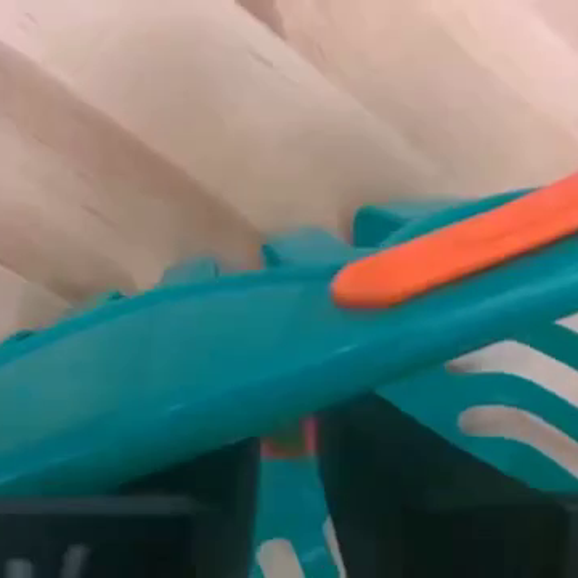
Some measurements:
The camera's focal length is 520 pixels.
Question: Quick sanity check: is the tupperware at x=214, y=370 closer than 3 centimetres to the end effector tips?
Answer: No.

